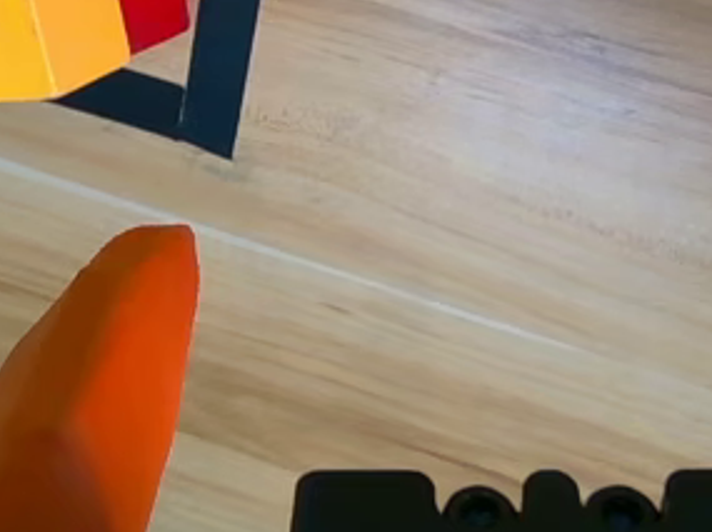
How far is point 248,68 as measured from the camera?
318mm

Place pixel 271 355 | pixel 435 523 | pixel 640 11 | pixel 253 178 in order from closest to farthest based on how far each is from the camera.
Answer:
pixel 435 523, pixel 640 11, pixel 253 178, pixel 271 355

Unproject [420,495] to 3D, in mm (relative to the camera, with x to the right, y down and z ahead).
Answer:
(5, 19, 82)

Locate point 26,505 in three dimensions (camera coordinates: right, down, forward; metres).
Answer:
(-0.031, 0.023, 0.097)

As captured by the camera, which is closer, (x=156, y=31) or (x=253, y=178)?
(x=156, y=31)

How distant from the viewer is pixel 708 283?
0.999ft

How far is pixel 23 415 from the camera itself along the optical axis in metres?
0.103

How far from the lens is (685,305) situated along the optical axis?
12.21 inches

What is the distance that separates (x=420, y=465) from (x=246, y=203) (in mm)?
117

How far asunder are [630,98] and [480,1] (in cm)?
5.4

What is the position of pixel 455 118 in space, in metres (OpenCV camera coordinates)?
(0.032, -0.046, 0.305)

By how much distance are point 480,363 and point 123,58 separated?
0.513 feet

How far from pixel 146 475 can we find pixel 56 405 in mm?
22

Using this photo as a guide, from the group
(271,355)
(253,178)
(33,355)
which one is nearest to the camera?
(33,355)

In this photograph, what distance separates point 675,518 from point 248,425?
0.315 m

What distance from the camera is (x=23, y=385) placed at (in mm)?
108

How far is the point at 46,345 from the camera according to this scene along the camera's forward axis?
0.372 feet

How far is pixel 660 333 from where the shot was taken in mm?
317

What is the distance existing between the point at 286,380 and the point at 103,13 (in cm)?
15.6

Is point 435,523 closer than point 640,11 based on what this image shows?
Yes

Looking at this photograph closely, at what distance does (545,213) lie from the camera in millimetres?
310

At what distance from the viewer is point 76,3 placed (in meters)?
0.255

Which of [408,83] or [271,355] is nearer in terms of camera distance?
[408,83]
